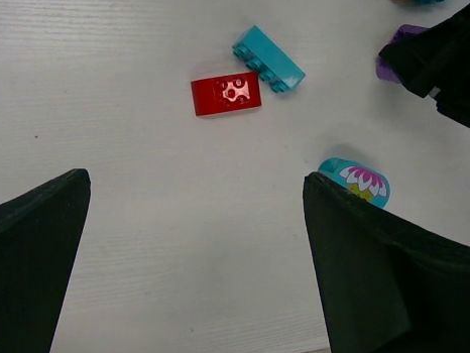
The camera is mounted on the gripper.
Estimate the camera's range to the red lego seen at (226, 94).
13.6in
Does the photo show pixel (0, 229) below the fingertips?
yes
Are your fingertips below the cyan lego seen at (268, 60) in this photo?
yes
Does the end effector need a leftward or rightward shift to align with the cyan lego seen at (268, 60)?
right
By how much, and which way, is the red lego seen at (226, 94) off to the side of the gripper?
right by 0.8in
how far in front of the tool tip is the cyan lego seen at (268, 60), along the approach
7.2in
